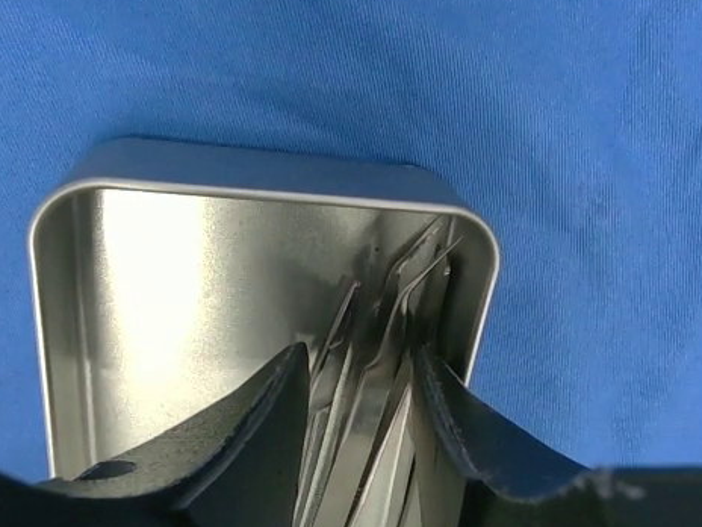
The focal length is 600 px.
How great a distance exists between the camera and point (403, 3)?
0.122 m

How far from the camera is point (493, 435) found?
86mm

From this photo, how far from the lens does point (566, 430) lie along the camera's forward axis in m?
0.174

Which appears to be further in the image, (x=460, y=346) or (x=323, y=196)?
(x=460, y=346)

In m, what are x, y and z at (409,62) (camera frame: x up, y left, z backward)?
(0.042, -0.012, -0.127)

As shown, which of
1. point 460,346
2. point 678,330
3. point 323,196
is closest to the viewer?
point 323,196

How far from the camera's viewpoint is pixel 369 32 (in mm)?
124

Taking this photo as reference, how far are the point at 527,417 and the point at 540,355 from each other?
0.071 feet

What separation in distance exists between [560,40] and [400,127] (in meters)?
0.039

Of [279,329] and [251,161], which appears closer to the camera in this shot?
[251,161]

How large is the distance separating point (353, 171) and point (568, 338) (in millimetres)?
79

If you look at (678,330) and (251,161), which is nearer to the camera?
(251,161)

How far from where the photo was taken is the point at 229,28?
0.398 ft

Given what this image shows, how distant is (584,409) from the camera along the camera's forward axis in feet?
0.563

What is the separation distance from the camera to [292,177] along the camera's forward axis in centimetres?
11.6

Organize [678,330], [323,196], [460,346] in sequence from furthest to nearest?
[678,330] → [460,346] → [323,196]

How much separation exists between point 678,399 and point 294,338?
0.388ft

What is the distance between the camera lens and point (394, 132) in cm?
13.3

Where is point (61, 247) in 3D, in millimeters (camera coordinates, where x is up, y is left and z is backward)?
(3, 60, -126)

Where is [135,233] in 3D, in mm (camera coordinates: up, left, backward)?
(7, 48, -137)

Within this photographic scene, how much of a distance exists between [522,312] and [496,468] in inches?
3.50

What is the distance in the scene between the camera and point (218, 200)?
0.135m

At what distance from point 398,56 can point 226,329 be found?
7.6 cm
